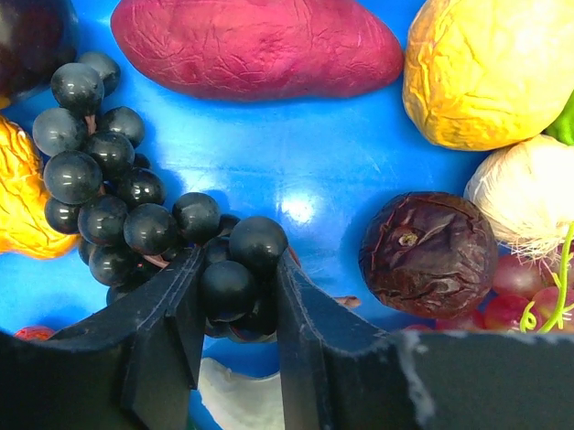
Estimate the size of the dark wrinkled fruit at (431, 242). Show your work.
True span ≈ 4.6 cm
Edge pixels: (414, 314), (444, 193)
Span in the image = √((444 − 414)² + (314 − 193)²) = 125 px
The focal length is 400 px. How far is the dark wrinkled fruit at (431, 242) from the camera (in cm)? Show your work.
Distance from the camera = focal length × true span ÷ span in the image = 400 × 4.6 ÷ 125 = 14.7 cm
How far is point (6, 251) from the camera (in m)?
0.169
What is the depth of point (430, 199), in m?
0.146
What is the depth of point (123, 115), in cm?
15.9
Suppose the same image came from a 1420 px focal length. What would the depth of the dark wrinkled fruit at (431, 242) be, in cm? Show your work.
Distance from the camera = focal length × true span ÷ span in the image = 1420 × 4.6 ÷ 125 = 52.3 cm
